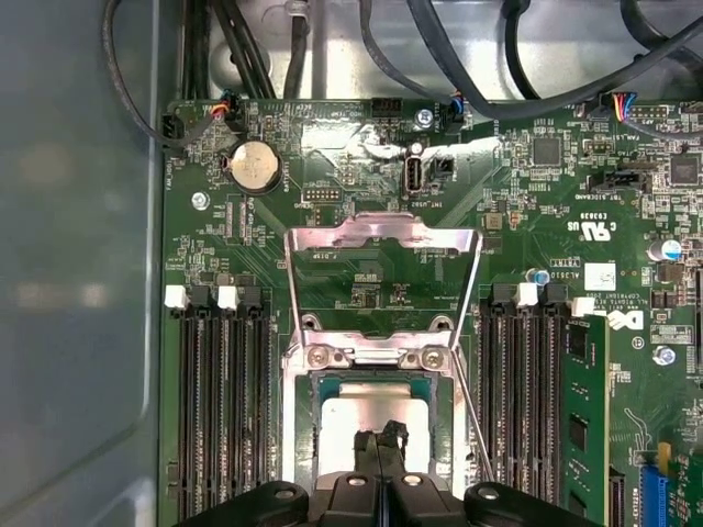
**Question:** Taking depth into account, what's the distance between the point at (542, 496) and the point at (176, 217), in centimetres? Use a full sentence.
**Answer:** The real-world distance between the point at (542, 496) and the point at (176, 217) is approximately 19.3 centimetres.

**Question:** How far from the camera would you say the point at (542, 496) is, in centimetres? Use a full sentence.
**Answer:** The camera sees the point at (542, 496) at a depth of 17.8 centimetres.

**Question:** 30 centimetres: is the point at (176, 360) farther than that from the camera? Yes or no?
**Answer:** No

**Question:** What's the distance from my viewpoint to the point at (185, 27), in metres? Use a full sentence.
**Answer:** The point at (185, 27) lies at roughly 0.203 metres from the camera.

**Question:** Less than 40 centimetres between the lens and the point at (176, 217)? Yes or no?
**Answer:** Yes

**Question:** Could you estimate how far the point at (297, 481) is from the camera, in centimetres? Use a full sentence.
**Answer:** The camera is separated from the point at (297, 481) by 18.1 centimetres.

